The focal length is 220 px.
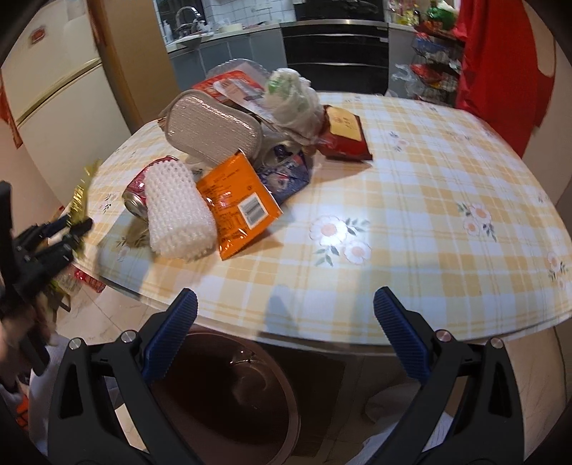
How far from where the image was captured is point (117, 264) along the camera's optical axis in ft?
0.765

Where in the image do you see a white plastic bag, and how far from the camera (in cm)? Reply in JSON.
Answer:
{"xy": [293, 100], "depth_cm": 21.8}

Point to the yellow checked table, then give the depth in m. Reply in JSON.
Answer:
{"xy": [429, 215], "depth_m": 0.214}

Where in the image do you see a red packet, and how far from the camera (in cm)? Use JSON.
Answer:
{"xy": [343, 132], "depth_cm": 26.8}

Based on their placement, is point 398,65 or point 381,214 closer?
point 381,214

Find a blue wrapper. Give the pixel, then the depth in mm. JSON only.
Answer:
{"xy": [286, 175], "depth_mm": 262}

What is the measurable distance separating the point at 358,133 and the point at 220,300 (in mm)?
270

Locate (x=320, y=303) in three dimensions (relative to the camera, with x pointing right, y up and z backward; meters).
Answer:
(0.028, -0.062, -0.176)

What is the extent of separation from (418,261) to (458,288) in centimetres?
5.1

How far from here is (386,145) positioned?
310mm

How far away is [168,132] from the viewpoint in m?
0.271

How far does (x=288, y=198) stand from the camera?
0.259 m

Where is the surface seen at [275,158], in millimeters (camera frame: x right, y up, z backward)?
(-14, 90, -273)

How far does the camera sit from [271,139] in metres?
0.275

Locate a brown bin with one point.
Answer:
[229, 393]

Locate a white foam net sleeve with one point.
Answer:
[179, 215]

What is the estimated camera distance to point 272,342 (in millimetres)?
166

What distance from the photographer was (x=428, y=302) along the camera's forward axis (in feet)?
0.515

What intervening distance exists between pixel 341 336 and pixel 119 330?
37.38 inches

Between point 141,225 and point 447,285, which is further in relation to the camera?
point 141,225

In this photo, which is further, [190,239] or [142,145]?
[142,145]

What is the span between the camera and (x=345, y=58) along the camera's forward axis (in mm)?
1385

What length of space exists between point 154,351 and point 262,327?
4.55 inches
